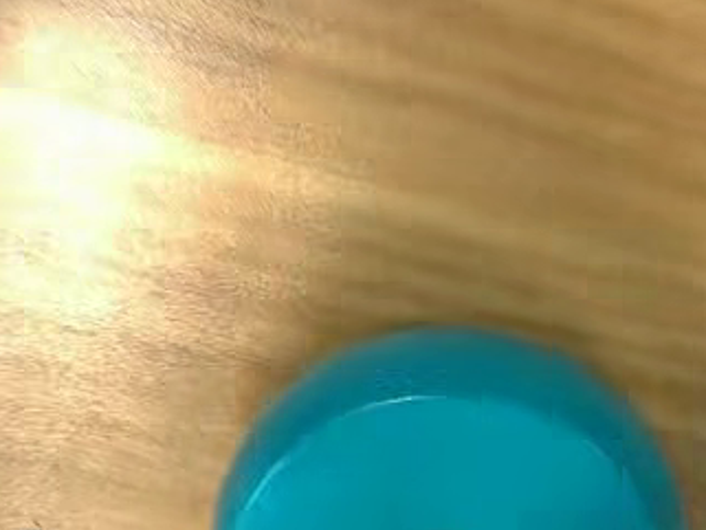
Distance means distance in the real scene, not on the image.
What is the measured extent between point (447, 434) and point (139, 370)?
0.160ft

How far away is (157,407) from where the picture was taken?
129mm

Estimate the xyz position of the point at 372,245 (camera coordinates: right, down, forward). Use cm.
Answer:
(0.3, -0.3, 11.7)

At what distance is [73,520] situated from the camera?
0.136m

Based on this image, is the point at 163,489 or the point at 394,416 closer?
the point at 394,416

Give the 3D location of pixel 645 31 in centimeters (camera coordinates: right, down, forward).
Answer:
(3.7, -3.0, 10.4)

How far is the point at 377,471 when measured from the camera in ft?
0.344

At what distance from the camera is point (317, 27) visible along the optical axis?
11.1 cm

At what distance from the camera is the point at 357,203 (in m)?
0.116

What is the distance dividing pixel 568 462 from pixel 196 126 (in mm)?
65

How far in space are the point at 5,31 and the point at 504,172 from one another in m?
0.068

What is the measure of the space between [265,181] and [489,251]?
0.032 metres

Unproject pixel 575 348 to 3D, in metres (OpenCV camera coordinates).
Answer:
(0.031, 0.012, 0.117)

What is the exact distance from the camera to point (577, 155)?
0.109 m

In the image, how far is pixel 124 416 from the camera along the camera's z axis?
0.130 meters

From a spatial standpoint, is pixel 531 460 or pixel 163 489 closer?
pixel 531 460

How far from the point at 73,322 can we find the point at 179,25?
0.045 metres

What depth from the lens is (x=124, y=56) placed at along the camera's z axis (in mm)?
116

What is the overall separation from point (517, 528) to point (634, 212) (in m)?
0.044

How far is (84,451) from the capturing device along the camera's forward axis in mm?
132

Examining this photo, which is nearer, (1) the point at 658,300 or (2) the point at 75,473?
(1) the point at 658,300
